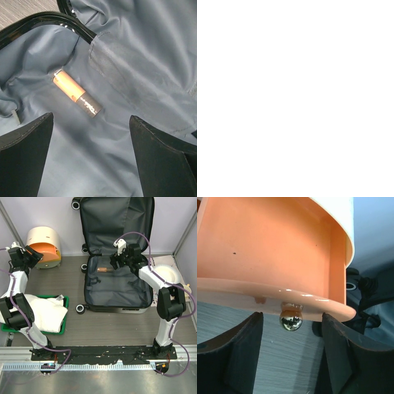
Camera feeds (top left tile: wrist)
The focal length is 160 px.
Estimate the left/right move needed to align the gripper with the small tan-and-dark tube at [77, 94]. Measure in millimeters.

30 millimeters left.

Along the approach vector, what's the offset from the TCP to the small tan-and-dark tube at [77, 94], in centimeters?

12.4 centimeters.

